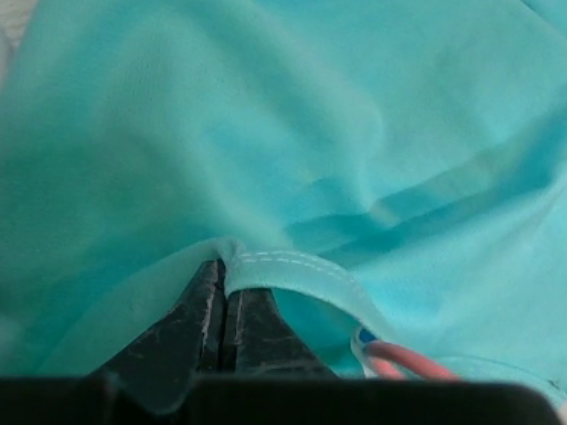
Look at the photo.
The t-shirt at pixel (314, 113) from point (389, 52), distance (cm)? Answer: 5 cm
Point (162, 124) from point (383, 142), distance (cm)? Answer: 9 cm
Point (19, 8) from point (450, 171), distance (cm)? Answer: 18 cm
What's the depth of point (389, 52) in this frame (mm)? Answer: 230 mm
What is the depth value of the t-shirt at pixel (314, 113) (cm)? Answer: 21 cm
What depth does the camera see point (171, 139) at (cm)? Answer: 19 cm
